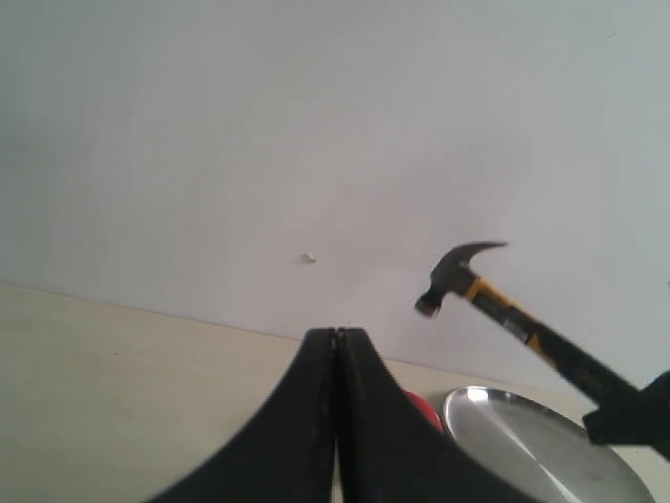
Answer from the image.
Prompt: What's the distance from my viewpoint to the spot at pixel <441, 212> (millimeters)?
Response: approximately 698 millimeters

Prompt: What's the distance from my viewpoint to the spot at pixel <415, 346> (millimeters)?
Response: approximately 772 millimeters

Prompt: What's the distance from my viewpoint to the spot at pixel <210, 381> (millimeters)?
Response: approximately 581 millimeters

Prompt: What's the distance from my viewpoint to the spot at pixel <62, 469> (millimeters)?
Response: approximately 410 millimeters

